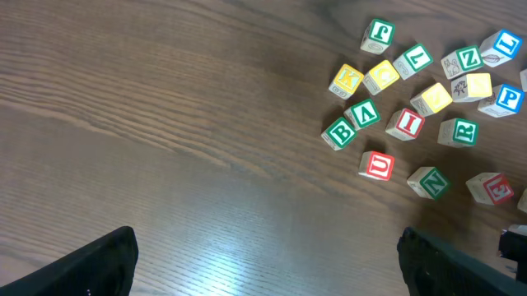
Quick one: lateral offset from the jaws to the cube at (500, 46)? No need to be exact. Don't use digits.

Right thirty centimetres.

Which way must you shift to be aligned with the block at (500, 105): left or right?

Right.

Is the gripper going to be short of the cube at (500, 46) even after moving 46 centimetres in the direction it points? Reply YES or NO.

NO.

Measured only along the gripper's pointing direction, how far away from the fingertips is the block at (500, 105)? No need to be exact. Don't use digits.

Twenty-five centimetres.

